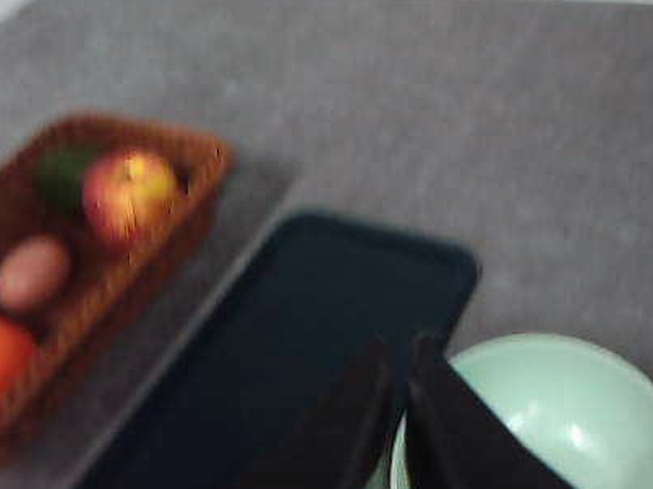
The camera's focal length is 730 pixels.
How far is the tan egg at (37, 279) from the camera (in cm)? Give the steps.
Physical span ≈ 4.6 cm
Edge pixels: (9, 251), (54, 296)
Apparent span = √((54 − 9)² + (296 − 251)²) = 64 px
Depth = focal length × physical span / apparent span = 730 × 4.6 / 64 = 52.5 cm
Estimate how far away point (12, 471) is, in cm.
45.8
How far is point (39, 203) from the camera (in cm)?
59.6
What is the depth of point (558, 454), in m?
0.40
